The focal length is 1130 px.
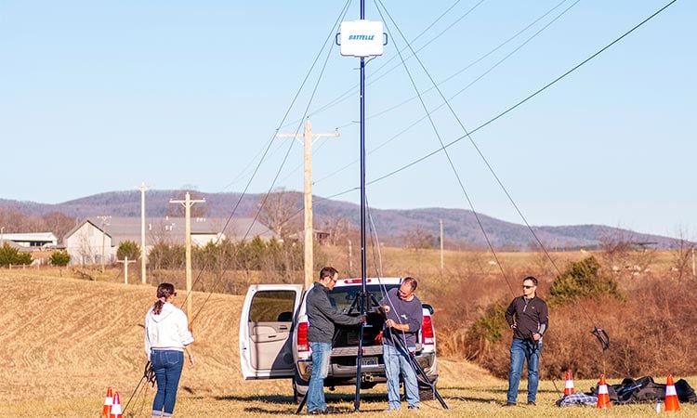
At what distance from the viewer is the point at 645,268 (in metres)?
58.8

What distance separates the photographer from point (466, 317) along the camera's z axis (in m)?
53.6

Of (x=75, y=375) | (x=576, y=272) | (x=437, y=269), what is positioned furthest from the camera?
(x=437, y=269)

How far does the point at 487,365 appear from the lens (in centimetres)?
4494

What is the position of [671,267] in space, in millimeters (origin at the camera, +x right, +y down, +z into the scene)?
(15002, 2741, 52656)

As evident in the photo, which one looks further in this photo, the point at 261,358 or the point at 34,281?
the point at 34,281

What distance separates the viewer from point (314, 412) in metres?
14.6

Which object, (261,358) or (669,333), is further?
(669,333)

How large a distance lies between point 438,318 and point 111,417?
1636 inches

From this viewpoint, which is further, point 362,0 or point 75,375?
point 75,375

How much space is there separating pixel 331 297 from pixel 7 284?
1982 inches

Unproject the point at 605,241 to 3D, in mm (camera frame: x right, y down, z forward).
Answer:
(15529, 1938, 68500)

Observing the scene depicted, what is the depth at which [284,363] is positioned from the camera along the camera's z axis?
18594mm

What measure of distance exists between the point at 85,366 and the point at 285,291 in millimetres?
25388

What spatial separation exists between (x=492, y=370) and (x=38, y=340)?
784 inches

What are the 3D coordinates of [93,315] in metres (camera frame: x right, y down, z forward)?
(-13.09, 5.46, 58.16)

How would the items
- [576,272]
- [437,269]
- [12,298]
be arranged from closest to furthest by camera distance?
[576,272] < [12,298] < [437,269]

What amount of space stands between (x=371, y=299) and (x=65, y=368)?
90.9ft

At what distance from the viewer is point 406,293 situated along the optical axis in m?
15.1

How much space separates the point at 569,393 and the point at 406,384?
9.85ft

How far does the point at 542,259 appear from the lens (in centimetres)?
6312

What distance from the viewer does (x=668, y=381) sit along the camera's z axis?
14.2m

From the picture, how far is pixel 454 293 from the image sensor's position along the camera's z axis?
5703cm
